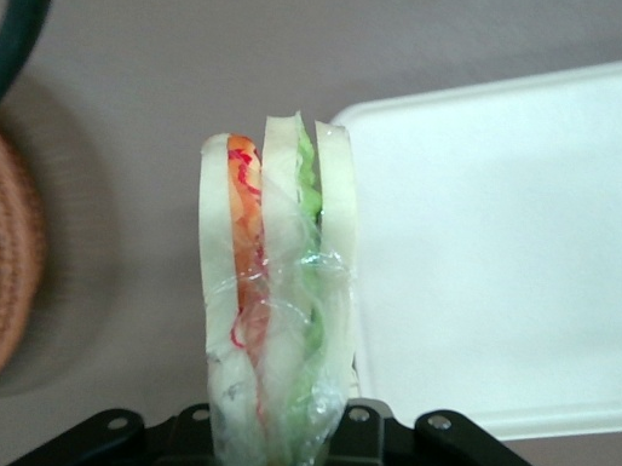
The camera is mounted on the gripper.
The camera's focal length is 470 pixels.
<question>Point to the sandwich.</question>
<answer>(280, 293)</answer>
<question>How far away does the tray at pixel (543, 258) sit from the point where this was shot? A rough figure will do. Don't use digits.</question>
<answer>Thirty-three centimetres</answer>
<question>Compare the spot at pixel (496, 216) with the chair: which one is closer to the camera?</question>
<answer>Not in the image</answer>
